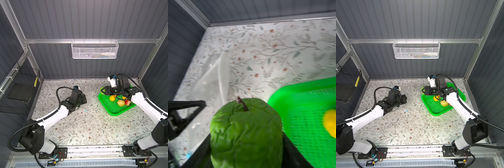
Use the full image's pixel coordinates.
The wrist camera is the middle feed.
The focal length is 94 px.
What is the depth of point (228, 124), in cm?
6.8
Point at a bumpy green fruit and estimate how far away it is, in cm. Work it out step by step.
Position in the image: (245, 123)
Opposite edges: (210, 132), (282, 132)
Size in the image = 282 - 210 = 72 px
Physical size ~ 5.3 cm
Distance = focal length * physical size / size in the image = 94 * 5.3 / 72 = 6.9 cm
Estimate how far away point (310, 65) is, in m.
0.297
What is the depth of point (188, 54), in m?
0.669
